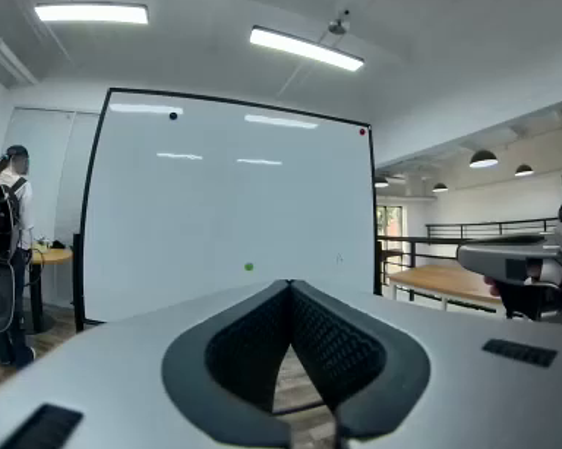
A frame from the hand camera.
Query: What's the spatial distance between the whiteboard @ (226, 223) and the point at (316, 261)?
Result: 38.2 cm.
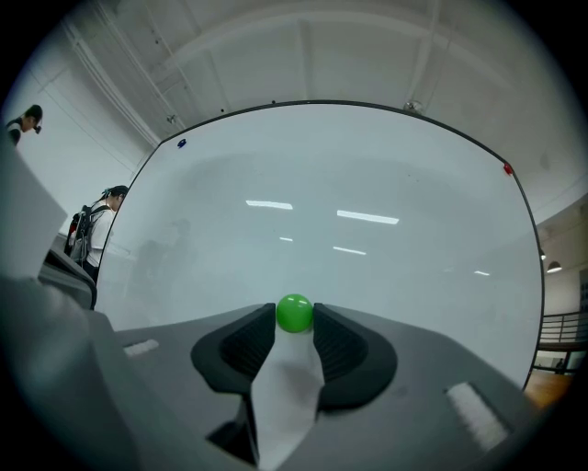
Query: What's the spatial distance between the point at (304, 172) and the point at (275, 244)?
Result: 8.7 cm.
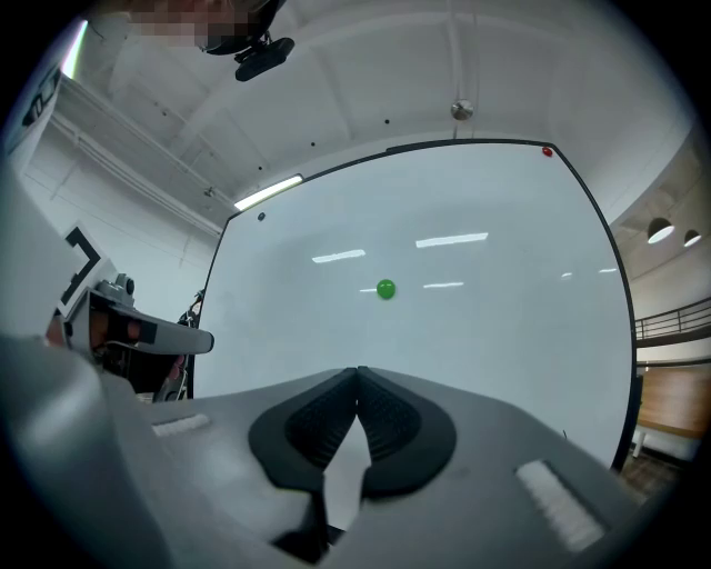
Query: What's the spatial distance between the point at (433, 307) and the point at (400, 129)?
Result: 242.4 cm.
